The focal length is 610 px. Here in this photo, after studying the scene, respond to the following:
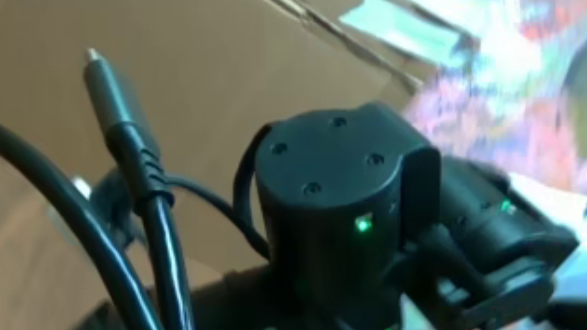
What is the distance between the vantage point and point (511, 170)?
1.096 metres

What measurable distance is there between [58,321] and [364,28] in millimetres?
601

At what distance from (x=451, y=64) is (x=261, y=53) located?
0.298 m

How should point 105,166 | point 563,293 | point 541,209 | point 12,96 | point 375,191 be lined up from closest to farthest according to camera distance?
point 375,191 → point 541,209 → point 563,293 → point 12,96 → point 105,166

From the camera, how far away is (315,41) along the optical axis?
36.82 inches

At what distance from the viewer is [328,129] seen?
25.7 cm

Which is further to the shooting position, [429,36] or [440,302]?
[429,36]

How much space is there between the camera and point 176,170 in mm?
966

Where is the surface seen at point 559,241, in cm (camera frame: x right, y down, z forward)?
(12.6, 3.8, 31.1)

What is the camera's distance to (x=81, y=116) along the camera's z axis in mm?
905

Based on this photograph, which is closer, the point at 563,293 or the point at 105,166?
the point at 563,293

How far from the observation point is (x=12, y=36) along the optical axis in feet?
2.769

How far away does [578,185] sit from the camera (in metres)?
1.134

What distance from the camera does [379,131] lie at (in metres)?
0.255

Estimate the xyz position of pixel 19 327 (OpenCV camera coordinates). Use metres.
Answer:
(-0.306, 0.181, 0.629)

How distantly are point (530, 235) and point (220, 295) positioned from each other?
0.471 ft

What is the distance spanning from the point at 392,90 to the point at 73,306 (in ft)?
1.898

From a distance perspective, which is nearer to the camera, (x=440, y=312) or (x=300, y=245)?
(x=300, y=245)

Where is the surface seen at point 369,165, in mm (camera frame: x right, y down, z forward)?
(29, 1, 244)

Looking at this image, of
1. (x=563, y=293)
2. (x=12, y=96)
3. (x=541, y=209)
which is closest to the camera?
(x=541, y=209)

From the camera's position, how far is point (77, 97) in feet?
2.930

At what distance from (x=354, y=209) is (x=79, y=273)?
64.9 cm

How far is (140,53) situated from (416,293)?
69.4 centimetres
